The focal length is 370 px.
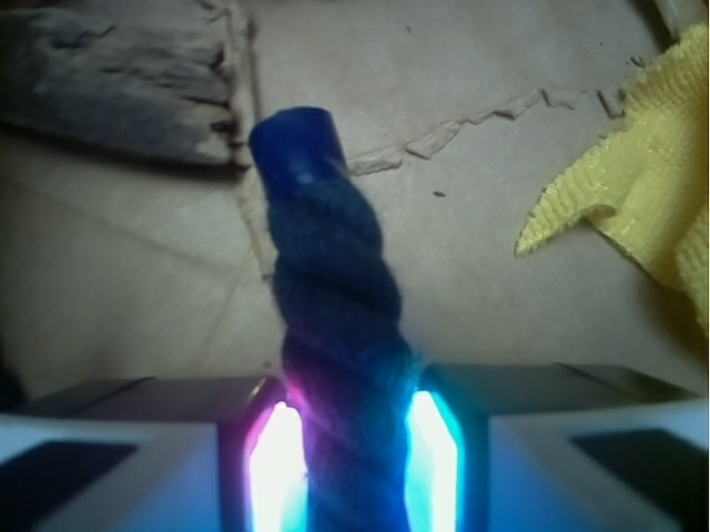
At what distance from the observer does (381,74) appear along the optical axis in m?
0.073

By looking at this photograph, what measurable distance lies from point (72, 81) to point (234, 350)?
5.9cm

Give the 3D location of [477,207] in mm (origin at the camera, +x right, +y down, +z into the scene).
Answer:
(28, -13, 73)

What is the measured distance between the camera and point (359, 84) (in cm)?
7.2

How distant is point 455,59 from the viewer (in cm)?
7.4

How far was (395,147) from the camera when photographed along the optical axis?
2.88 inches

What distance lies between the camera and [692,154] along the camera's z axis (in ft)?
0.214

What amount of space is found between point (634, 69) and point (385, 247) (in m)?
0.072

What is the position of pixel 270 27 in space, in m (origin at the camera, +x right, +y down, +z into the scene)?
(-0.013, -0.049, 0.071)

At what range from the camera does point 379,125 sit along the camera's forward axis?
7.3cm

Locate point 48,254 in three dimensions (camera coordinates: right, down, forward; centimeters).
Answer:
(-5.7, -0.3, 6.9)

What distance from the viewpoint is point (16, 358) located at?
0.223ft

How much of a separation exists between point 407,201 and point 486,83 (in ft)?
0.099

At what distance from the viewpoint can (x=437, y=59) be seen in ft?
0.241

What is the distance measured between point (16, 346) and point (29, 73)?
5.3 cm

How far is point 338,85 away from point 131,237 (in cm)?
5.1

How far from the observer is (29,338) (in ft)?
0.224

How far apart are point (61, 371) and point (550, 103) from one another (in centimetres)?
11.4
